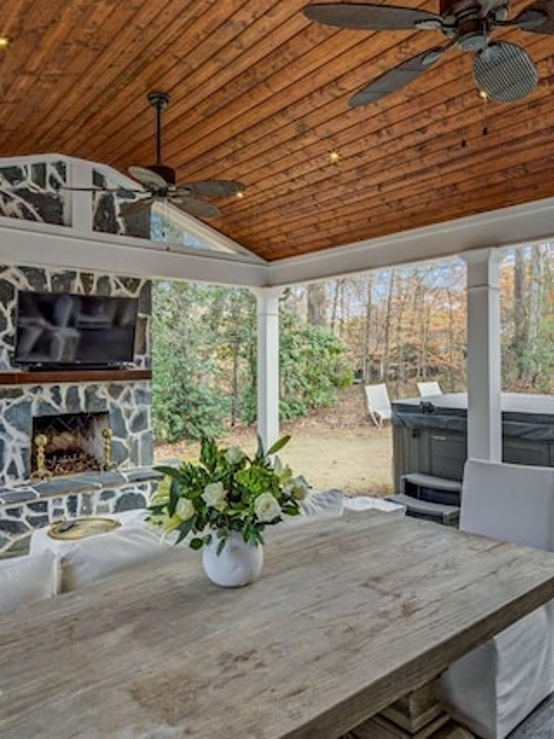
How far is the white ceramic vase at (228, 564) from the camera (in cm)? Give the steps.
Edge pixels: (201, 561), (263, 561)
Actual size ≈ 19.3 cm
Apparent size = 263 - 201 = 62 px
Focal length ≈ 560 px
Distance = focal length * actual size / apparent size = 560 * 19.3 / 62 = 174.3 cm
